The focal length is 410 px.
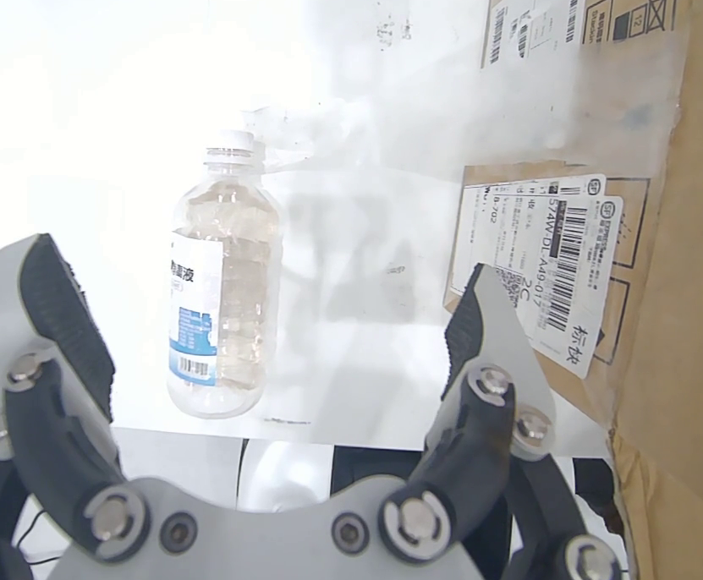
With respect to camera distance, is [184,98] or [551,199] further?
[184,98]

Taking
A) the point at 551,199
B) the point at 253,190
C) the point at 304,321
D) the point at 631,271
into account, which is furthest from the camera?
the point at 304,321

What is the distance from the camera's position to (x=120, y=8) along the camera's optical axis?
230mm

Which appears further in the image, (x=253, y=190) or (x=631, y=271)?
(x=253, y=190)

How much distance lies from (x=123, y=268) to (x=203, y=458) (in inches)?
33.84

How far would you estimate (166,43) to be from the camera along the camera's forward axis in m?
0.24

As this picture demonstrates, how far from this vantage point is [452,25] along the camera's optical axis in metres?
0.28

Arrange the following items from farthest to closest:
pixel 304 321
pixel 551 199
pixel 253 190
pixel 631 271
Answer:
pixel 304 321
pixel 253 190
pixel 551 199
pixel 631 271

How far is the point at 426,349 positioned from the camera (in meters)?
0.34

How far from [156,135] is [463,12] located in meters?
0.23

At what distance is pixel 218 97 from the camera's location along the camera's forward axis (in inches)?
10.17

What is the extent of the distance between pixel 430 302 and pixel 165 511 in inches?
11.05

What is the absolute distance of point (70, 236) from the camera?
0.26 m

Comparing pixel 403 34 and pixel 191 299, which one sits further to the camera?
pixel 403 34

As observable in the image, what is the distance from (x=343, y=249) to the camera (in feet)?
0.99

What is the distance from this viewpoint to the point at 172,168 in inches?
10.42

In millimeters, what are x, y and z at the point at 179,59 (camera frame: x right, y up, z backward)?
(-115, 159, -247)

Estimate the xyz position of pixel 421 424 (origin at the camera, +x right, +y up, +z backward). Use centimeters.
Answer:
(5.5, -10.7, -35.2)

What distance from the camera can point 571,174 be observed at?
0.20m

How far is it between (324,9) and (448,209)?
165 millimetres

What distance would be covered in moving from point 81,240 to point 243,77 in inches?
6.64

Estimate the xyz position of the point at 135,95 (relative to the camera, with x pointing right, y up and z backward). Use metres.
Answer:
(-0.148, 0.135, -0.247)

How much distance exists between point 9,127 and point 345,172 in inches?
9.72
